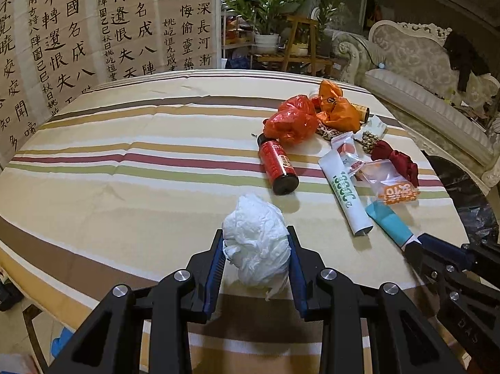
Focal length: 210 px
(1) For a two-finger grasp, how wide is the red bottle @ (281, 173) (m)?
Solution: 0.022 m
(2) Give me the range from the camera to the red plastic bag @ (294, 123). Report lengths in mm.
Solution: 199 mm
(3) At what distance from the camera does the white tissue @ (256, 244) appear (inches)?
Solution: 3.7 in
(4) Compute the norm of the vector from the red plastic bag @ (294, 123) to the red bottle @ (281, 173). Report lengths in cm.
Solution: 6.2 cm
